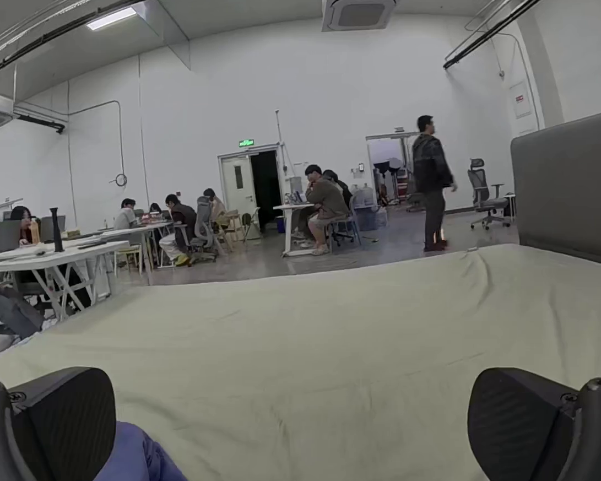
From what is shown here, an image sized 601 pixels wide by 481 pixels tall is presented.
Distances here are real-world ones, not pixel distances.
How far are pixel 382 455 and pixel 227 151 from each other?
285.56 inches

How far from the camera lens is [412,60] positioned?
665.4cm

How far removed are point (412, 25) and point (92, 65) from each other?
8.628m

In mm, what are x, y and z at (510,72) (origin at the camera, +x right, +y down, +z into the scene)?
(5511, -4207, 6166)

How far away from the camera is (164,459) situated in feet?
1.122

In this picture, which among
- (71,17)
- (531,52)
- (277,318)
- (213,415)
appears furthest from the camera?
(531,52)

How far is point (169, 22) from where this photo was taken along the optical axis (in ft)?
17.455

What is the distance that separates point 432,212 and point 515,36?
20.193 feet

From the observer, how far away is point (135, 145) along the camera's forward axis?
6905 millimetres

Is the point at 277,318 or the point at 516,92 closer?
the point at 277,318

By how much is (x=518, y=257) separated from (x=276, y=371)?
1.057m

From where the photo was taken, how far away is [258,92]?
267.20 inches

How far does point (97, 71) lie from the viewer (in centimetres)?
659.8

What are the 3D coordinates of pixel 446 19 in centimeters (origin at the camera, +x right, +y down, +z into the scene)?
(402.2, -584.4, 643.5)

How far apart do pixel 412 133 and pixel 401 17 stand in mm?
3181

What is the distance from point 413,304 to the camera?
85.5 centimetres

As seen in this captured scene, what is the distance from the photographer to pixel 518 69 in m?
5.848

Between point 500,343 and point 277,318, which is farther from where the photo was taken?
point 277,318

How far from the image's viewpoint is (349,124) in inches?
271.56

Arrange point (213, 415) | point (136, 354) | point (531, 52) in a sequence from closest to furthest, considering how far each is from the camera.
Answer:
point (213, 415)
point (136, 354)
point (531, 52)

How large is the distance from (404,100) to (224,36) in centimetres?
475.6

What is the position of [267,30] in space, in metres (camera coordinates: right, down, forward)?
(-0.768, -5.164, 6.560)

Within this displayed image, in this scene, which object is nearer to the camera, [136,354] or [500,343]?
[500,343]
